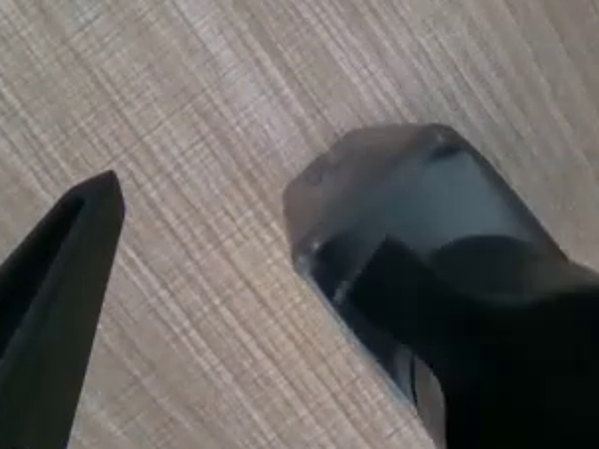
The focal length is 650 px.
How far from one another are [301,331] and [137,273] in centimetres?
5.2

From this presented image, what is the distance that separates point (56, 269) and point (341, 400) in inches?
4.93

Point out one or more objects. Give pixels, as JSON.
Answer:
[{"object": "dark container", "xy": [520, 362]}]

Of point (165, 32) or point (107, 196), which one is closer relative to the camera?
point (107, 196)

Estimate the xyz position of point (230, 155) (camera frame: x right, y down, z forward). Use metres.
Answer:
(-0.020, -0.020, 0.190)

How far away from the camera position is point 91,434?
0.196 meters

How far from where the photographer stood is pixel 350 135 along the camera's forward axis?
18.8cm

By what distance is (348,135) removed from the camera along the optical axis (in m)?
0.188

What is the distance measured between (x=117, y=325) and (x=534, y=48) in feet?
0.493

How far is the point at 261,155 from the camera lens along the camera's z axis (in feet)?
0.627

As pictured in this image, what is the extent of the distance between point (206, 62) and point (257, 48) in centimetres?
1.5

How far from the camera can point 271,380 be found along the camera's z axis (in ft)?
0.651

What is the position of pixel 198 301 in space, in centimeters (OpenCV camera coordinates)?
(-3.0, 2.3, 19.4)

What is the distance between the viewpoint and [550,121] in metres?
0.197

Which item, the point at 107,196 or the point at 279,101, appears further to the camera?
the point at 279,101

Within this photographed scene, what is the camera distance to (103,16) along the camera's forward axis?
183 millimetres

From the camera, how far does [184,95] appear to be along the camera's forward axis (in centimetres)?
18.8
